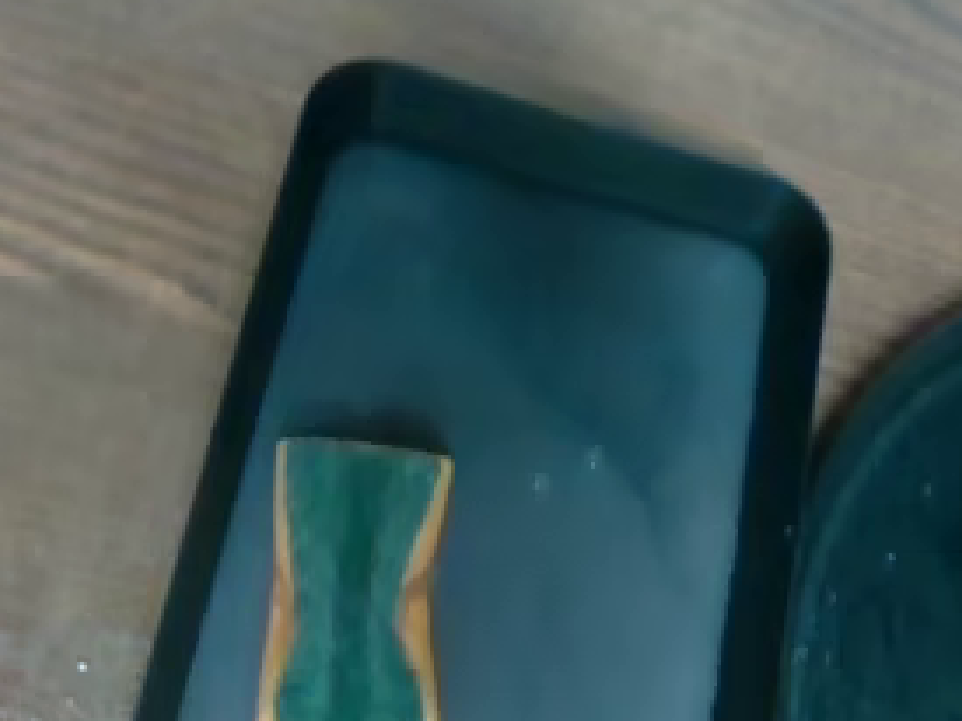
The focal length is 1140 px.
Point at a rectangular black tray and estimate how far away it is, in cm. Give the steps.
Position in the image: (526, 355)
Edges: (199, 477), (783, 567)
Size in pixels = √((783 − 199)² + (567 − 477)²) = 591 px
Actual size ≈ 19.9 cm
Depth = focal length × actual size ÷ size in pixels = 1140 × 19.9 ÷ 591 = 38.4 cm
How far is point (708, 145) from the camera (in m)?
0.450
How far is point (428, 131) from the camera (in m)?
0.412
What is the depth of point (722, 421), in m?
0.422
